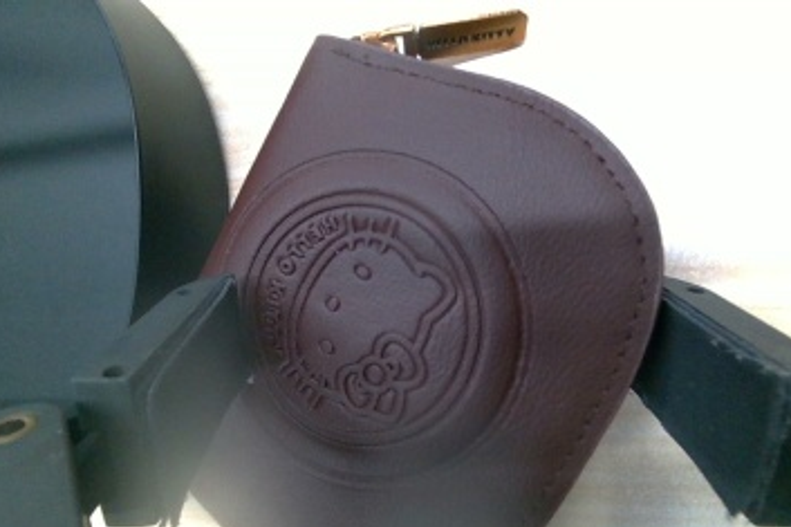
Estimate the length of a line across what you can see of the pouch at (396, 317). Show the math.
Real size ≈ 8.3 cm
Opposite edges: (208, 267), (630, 380)
Size in pixels = √((630 − 208)² + (380 − 267)²) = 437 px
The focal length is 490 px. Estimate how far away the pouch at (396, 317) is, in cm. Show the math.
Depth = focal length × real size ÷ size in pixels = 490 × 8.3 ÷ 437 = 9.3 cm
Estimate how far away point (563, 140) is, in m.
0.08
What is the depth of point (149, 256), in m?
0.10
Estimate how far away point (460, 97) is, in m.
0.09
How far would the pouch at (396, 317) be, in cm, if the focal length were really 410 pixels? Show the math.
Depth = focal length × real size ÷ size in pixels = 410 × 8.3 ÷ 437 = 7.8 cm
